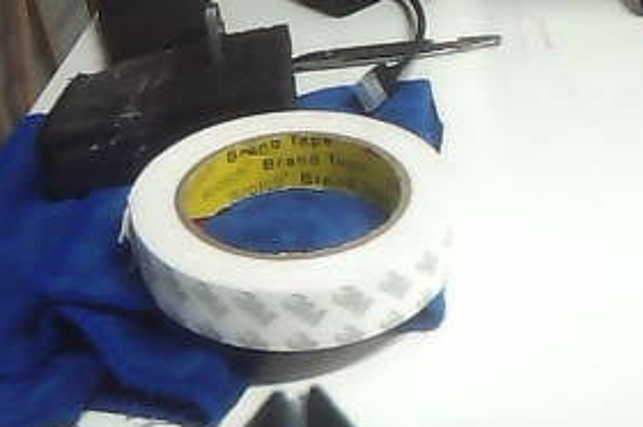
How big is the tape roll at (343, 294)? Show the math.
Real size ≈ 10.7 cm
Edge pixels: (132, 231), (448, 231)
Size in the image = 448 − 132 = 316 px
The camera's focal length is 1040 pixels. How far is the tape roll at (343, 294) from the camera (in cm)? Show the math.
Distance from the camera = focal length × real size ÷ size in the image = 1040 × 10.7 ÷ 316 = 35.2 cm
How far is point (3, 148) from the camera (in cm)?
50.0
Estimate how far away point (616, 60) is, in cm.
49.1
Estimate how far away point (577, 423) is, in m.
0.316
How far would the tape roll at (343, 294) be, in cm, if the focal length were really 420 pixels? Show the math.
Distance from the camera = focal length × real size ÷ size in the image = 420 × 10.7 ÷ 316 = 14.2 cm
